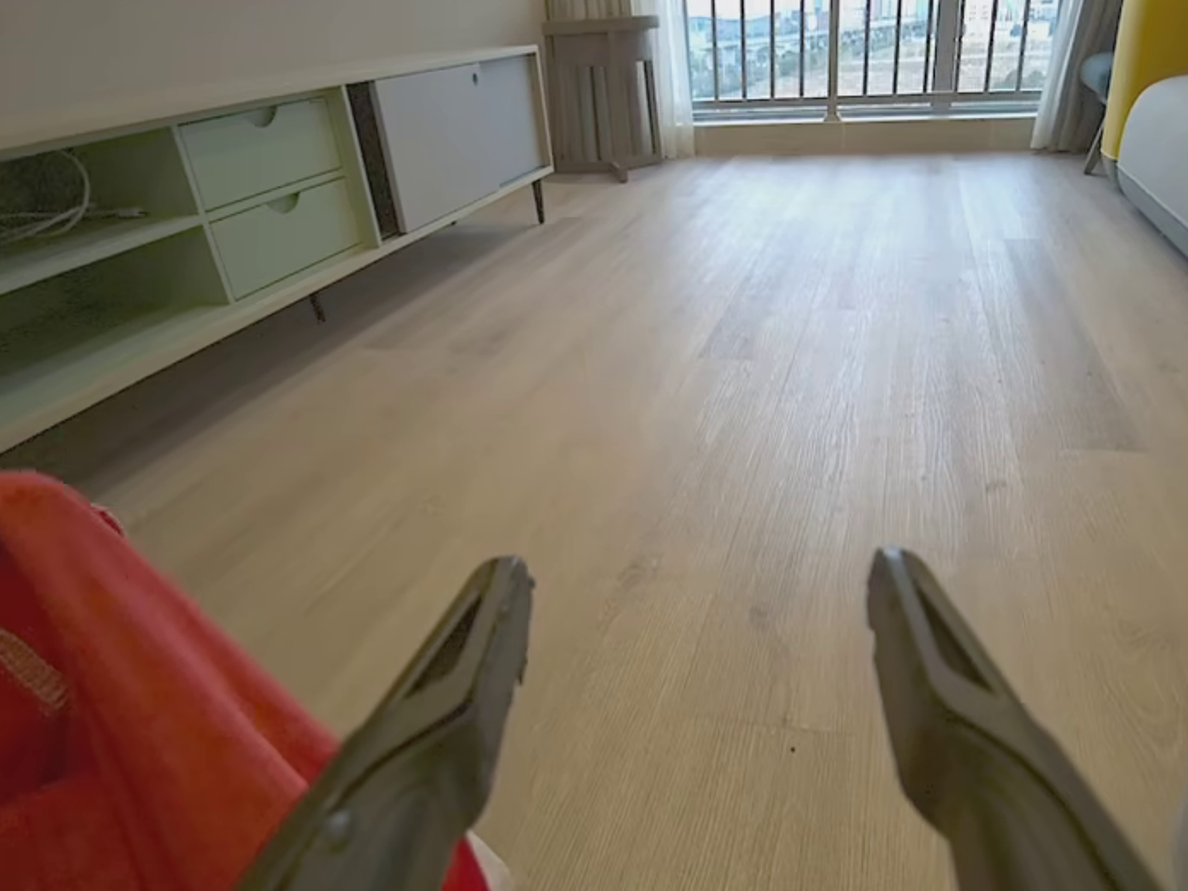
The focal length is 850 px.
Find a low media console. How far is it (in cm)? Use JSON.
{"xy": [293, 175], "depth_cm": 161.0}
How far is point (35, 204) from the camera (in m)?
1.341
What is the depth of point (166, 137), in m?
1.343
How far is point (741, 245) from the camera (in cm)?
237.4
